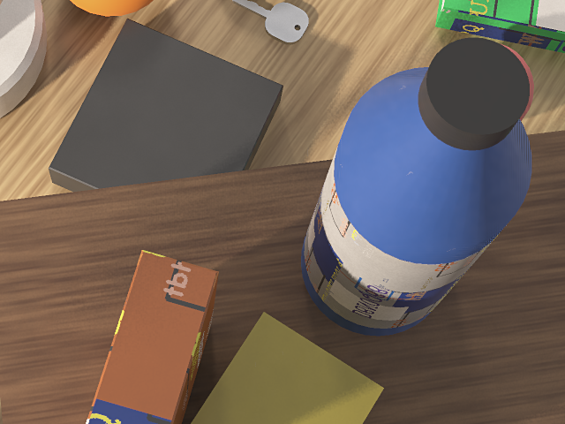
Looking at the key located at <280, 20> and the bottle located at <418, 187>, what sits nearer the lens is the bottle.
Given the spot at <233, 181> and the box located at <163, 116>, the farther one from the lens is the box located at <163, 116>.
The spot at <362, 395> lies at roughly 19 inches from the camera.
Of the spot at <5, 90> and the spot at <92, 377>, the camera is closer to the spot at <92, 377>.
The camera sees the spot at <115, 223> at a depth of 21 inches.
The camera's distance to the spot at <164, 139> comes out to 29 inches.
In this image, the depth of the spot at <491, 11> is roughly 31 inches.
